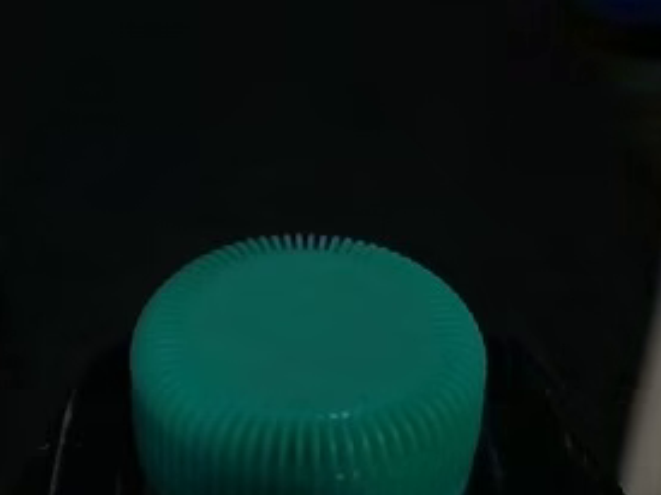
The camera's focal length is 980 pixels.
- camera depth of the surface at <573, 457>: 3 inches
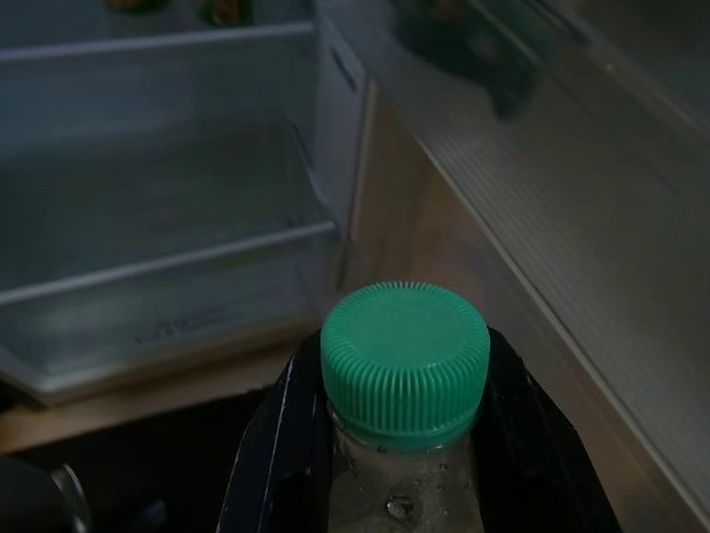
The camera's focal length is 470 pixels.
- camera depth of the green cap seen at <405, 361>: 3 inches
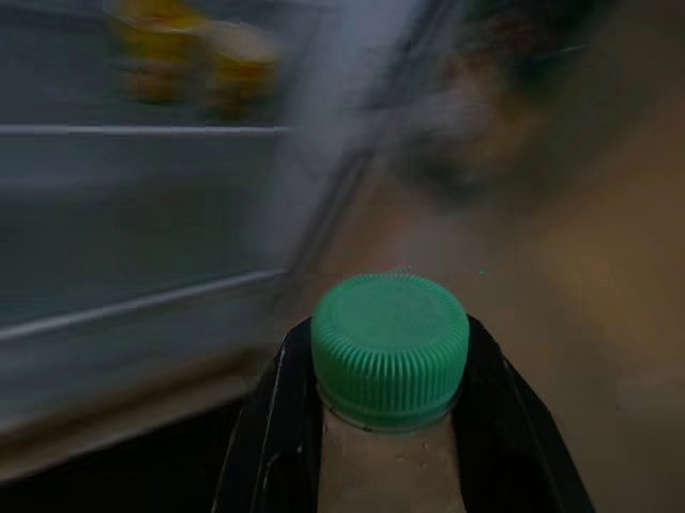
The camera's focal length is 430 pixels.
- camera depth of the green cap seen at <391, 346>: 3 inches
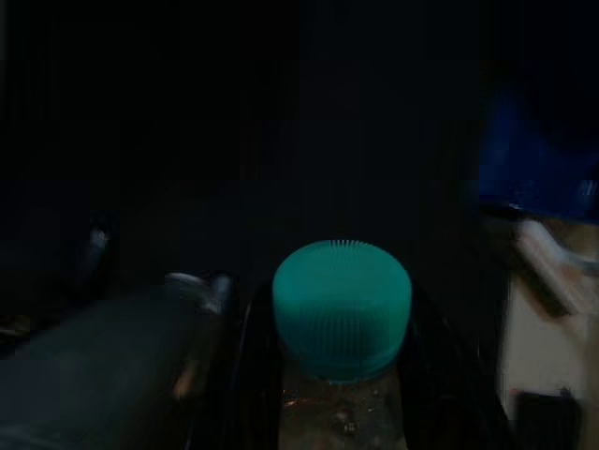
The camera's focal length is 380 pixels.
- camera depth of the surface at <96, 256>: 22 inches
